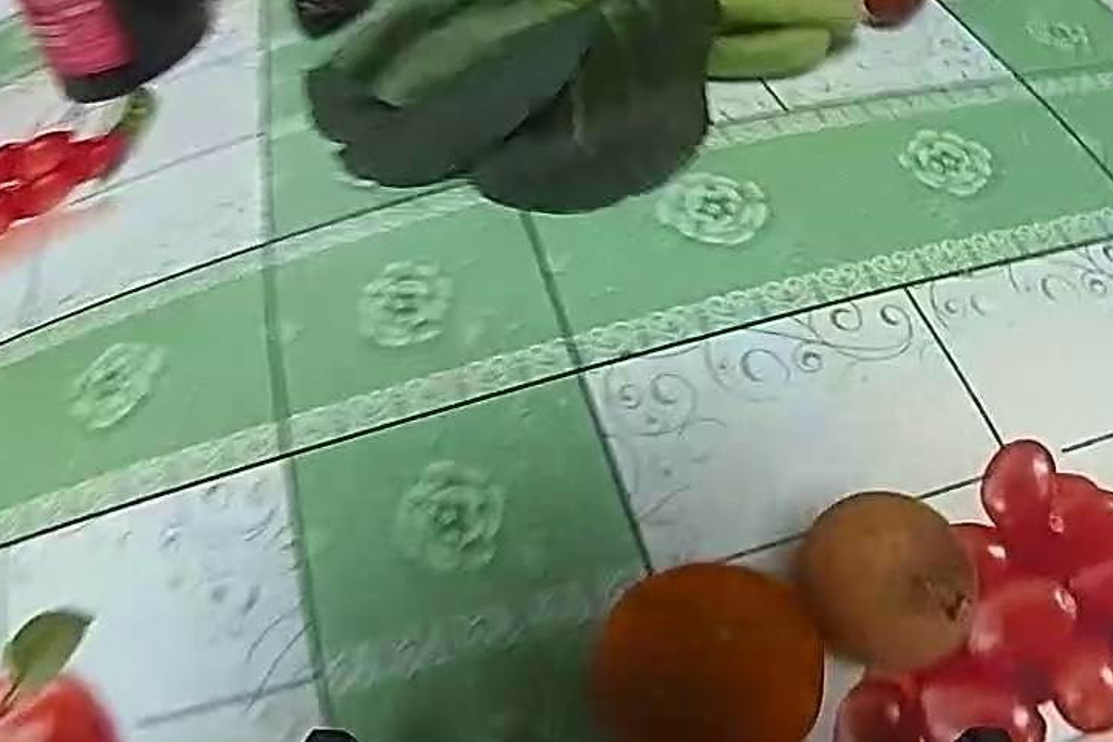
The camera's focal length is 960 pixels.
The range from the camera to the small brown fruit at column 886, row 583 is 13 centimeters.
